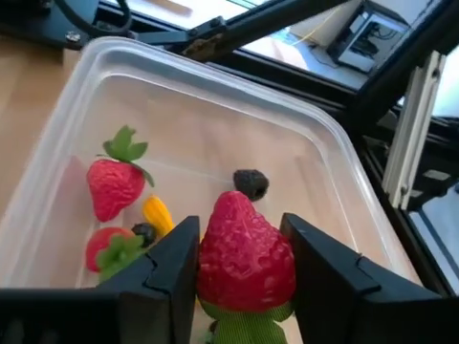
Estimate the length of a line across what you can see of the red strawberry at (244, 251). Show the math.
Actual size: about 2.5 cm
Endpoints: (200, 251), (291, 251)
Size in the image = 291 - 200 = 91 px
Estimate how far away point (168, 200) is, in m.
0.204
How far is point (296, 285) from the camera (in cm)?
7.9
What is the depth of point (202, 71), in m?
0.198
